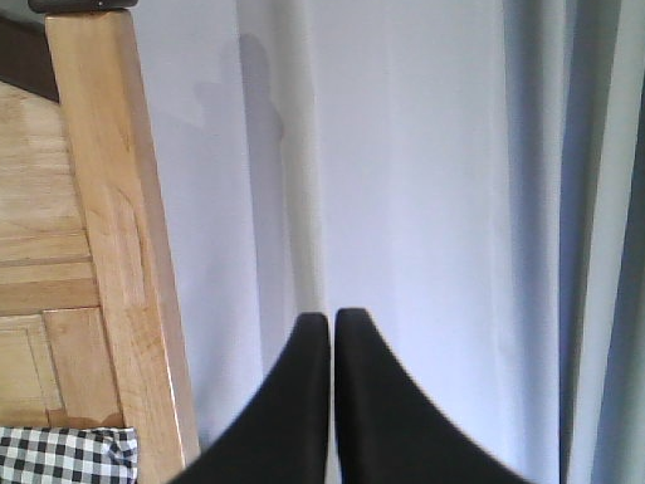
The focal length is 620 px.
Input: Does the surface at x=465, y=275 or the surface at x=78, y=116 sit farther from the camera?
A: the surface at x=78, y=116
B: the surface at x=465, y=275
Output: B
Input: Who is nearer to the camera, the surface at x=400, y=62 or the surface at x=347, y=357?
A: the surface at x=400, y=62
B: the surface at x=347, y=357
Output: B
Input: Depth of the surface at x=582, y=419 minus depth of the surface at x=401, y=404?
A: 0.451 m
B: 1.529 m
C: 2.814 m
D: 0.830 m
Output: D
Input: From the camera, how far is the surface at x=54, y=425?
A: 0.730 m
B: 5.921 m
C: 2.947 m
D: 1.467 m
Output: A
